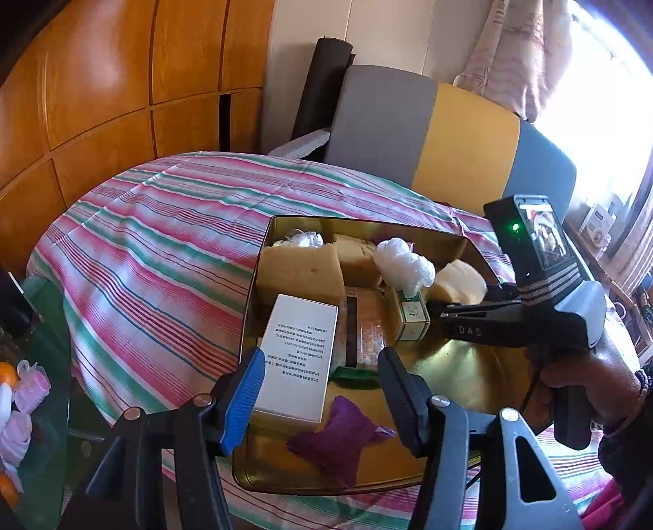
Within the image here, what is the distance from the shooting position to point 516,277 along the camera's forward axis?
130 millimetres

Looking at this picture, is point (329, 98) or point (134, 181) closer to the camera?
point (134, 181)

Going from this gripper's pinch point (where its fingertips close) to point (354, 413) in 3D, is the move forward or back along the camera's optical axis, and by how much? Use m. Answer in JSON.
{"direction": "forward", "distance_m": 0.037}

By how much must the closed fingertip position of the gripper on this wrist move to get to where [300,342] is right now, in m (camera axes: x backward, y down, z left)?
(-0.040, 0.006, 0.014)

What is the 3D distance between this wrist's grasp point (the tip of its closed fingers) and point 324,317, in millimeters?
60

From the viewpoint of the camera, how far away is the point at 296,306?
19.3 cm

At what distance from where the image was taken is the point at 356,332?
21.9 cm

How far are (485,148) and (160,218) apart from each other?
106.5cm

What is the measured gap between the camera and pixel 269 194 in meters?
0.426

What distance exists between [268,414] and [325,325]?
77 mm

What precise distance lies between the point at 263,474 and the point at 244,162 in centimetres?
58.7

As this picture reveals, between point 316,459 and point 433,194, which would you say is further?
point 433,194

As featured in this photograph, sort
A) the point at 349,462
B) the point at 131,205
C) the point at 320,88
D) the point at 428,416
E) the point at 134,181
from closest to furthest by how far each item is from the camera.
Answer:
the point at 428,416
the point at 349,462
the point at 131,205
the point at 134,181
the point at 320,88

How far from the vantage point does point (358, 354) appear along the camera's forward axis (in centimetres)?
20.4

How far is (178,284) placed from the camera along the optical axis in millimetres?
260

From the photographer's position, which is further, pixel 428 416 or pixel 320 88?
pixel 320 88

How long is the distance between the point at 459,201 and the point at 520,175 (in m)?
0.312

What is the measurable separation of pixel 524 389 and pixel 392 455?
15.9 cm

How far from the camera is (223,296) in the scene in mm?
258

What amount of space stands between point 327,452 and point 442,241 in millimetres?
296

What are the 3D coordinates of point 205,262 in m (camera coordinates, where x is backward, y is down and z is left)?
(-0.291, -0.027, 0.146)

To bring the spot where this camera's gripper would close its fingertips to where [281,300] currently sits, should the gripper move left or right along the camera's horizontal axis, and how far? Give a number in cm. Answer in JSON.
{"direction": "left", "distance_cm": 3.1}

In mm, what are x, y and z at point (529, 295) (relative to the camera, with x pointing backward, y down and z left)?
(-123, 7, -138)

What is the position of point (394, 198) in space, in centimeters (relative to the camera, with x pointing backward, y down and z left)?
(-47.1, -17.3, -14.8)

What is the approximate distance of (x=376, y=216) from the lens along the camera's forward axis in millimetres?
410

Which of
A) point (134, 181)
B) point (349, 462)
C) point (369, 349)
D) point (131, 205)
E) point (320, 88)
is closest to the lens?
point (349, 462)

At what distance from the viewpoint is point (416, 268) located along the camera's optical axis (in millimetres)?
217
